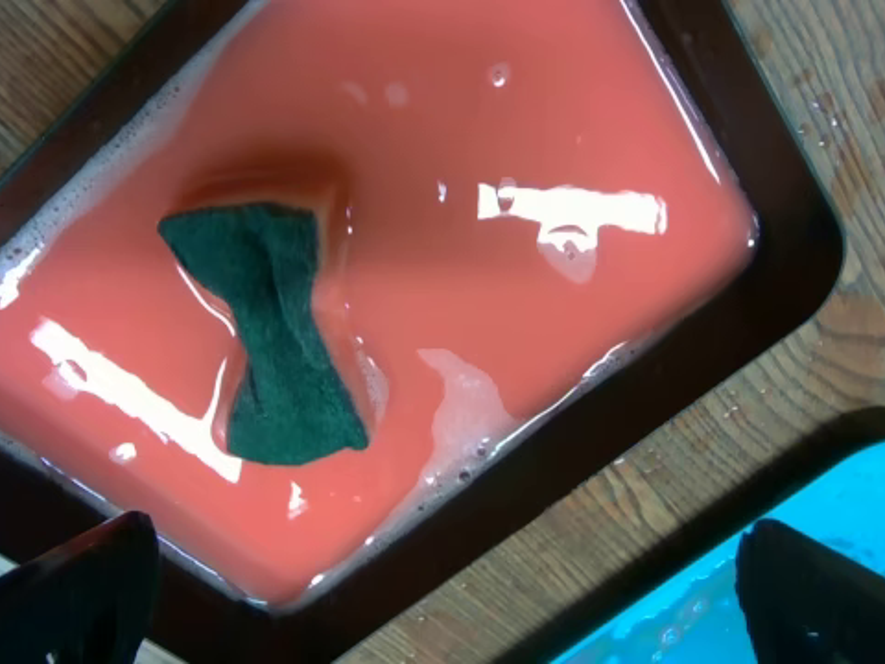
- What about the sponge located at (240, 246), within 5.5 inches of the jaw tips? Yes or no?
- yes
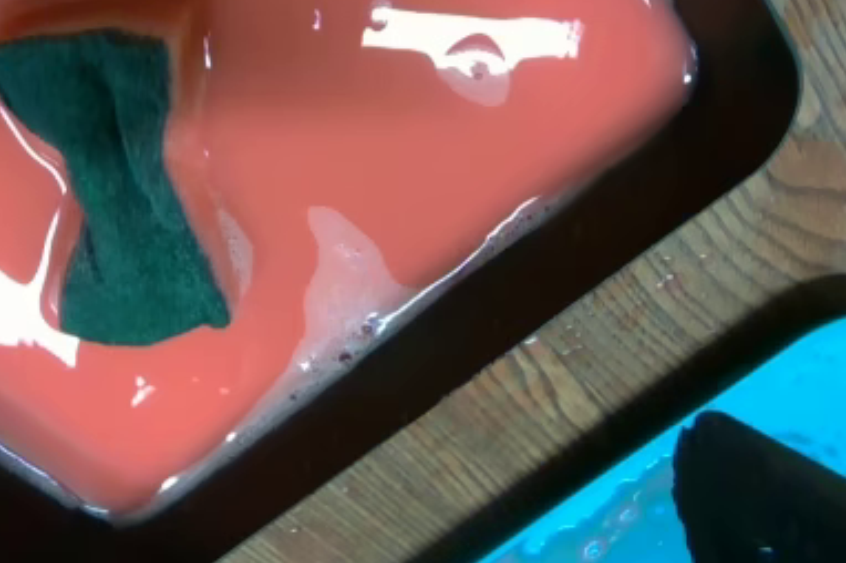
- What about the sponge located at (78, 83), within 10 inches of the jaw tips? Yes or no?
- yes
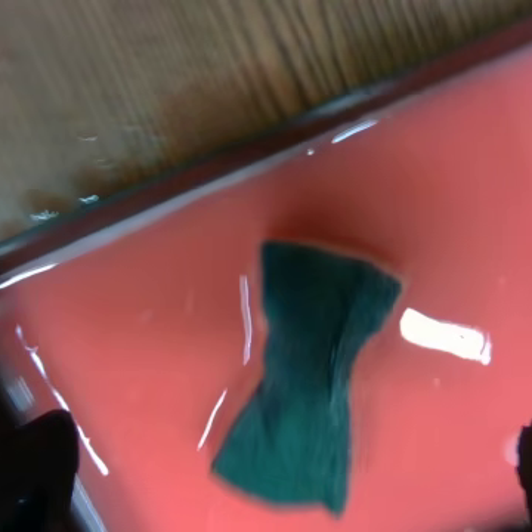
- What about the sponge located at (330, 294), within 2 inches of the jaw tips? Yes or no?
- no
